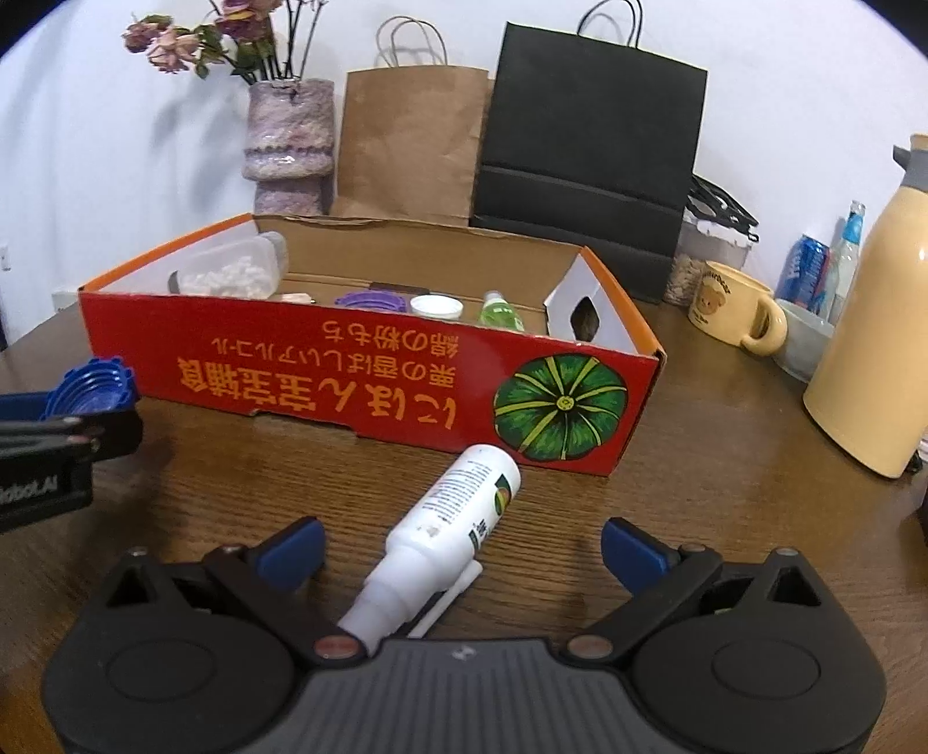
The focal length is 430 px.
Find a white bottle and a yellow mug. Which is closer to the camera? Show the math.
White bottle: at (430, 548), depth ≈ 13.5 cm
Yellow mug: at (732, 307), depth ≈ 41.4 cm
Compare the depths: 13.5 < 41.4
Closer to the camera: white bottle
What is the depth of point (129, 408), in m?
0.14
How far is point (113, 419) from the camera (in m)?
0.13
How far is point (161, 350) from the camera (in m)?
0.19
